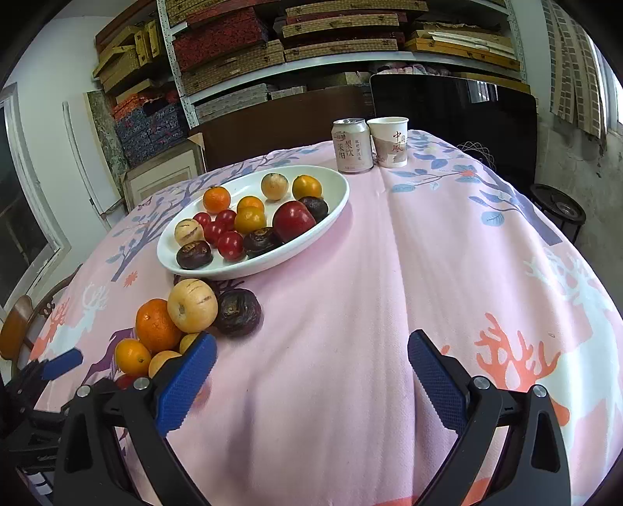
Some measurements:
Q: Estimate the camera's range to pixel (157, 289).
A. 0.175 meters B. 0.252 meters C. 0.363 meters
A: B. 0.252 meters
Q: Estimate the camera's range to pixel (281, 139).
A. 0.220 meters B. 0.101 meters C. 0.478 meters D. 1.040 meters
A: D. 1.040 meters
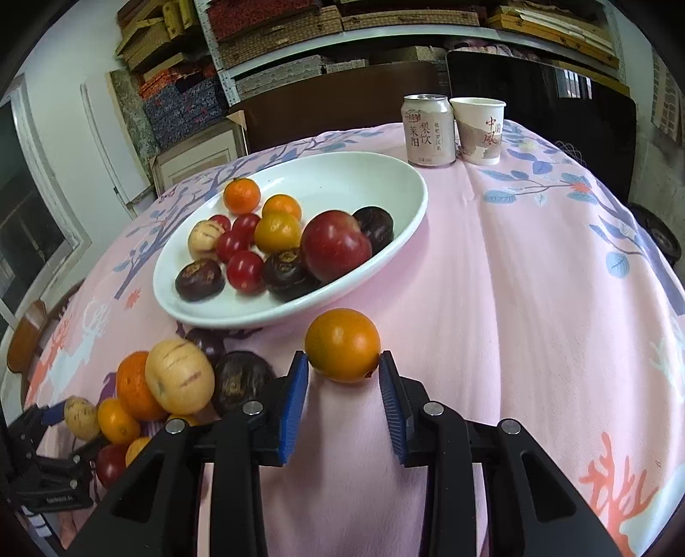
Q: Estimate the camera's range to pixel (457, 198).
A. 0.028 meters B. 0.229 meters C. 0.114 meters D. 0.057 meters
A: B. 0.229 meters
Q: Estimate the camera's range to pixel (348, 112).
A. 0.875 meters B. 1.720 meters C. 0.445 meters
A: A. 0.875 meters
